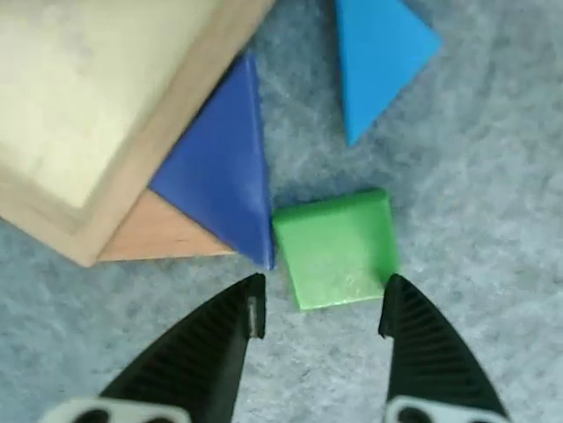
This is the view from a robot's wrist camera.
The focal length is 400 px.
Edge to edge, the green square spans 3 centimeters.
The distance of the light blue triangle at (378, 53) from the dark blue triangle at (221, 172) is about 5 centimeters.
From the camera's viewpoint, the closer of the light blue triangle at (378, 53) and the green square is the light blue triangle.
